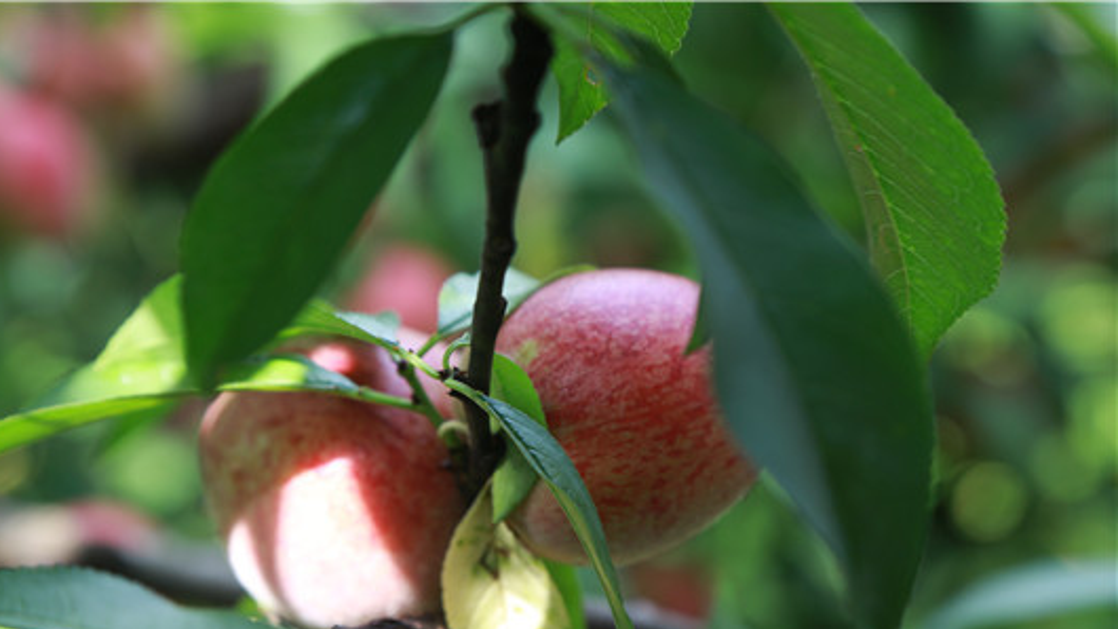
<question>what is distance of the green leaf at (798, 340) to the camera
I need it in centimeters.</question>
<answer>approximately 32.7 centimeters</answer>
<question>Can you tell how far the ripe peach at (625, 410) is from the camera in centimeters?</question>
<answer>approximately 44.8 centimeters</answer>
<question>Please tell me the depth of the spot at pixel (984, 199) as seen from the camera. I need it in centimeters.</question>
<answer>approximately 41.4 centimeters</answer>
